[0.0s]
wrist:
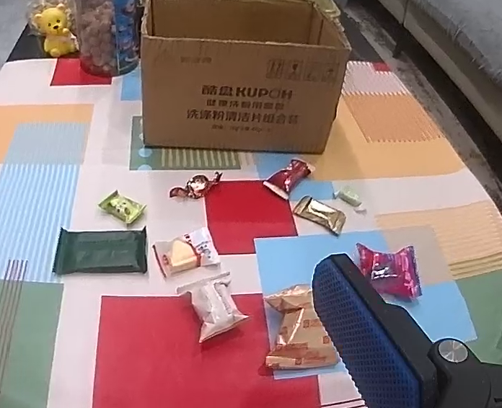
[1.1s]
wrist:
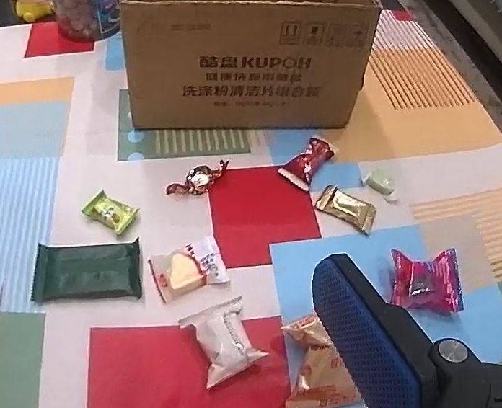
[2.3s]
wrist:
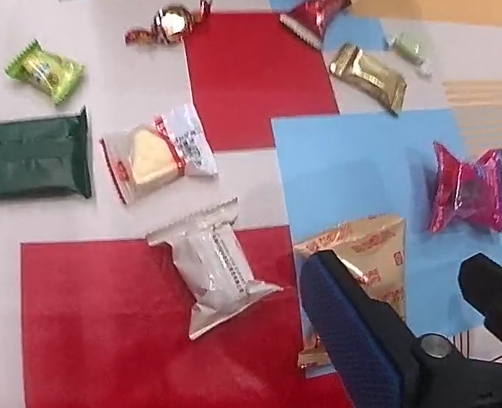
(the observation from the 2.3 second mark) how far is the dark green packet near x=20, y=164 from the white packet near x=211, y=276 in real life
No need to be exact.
12 cm
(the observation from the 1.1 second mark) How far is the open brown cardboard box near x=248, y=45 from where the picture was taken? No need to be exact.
37 cm
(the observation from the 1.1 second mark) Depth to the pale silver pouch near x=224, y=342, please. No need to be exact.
31 cm
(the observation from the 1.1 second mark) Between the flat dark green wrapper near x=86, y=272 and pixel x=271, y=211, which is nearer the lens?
the flat dark green wrapper near x=86, y=272
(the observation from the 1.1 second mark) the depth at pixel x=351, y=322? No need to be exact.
10 cm
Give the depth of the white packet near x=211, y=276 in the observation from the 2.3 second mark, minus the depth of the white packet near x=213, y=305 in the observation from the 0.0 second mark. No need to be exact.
-16 cm
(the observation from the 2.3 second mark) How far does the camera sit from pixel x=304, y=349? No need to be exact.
23 cm
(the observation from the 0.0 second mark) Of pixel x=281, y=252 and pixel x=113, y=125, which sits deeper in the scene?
pixel x=113, y=125
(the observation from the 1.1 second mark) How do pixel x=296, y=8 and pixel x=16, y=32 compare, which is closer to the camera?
pixel x=296, y=8
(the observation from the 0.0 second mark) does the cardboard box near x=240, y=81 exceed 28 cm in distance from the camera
yep
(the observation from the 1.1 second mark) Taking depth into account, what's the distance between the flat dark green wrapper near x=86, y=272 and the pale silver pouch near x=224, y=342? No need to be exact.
13 cm
